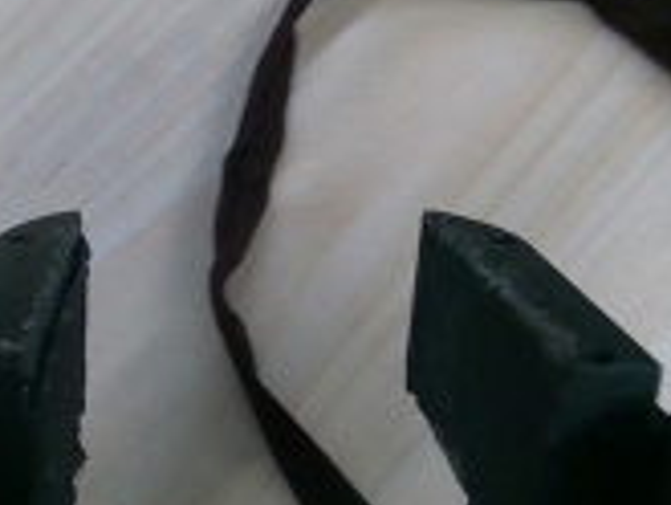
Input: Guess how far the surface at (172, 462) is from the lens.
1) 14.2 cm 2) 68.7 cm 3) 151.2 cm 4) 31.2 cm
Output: 1
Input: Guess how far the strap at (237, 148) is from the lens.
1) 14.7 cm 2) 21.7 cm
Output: 1
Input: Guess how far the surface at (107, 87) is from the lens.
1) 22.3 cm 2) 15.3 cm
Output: 2
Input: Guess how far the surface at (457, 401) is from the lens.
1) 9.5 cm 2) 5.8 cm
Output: 1
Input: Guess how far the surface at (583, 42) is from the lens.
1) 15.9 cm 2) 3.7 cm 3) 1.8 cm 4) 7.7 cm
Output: 1
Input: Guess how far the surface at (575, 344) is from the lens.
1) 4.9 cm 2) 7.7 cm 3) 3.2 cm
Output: 2
